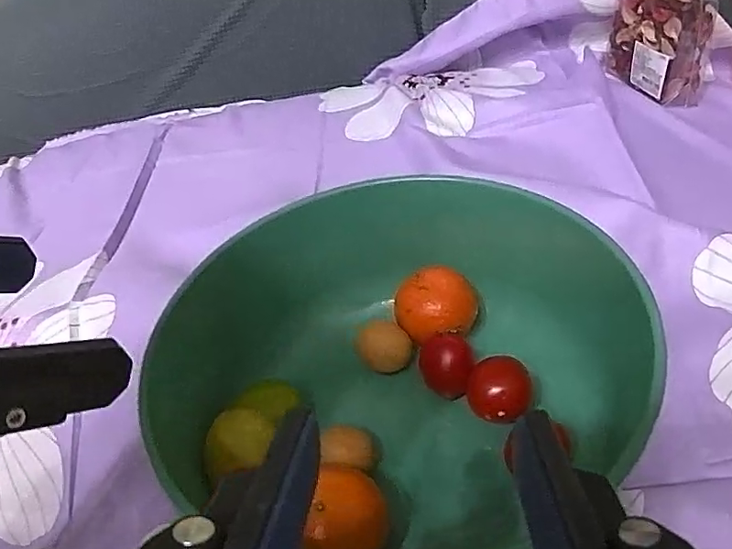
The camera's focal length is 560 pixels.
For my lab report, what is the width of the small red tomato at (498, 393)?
29 mm
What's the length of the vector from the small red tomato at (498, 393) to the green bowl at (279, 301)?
121 mm
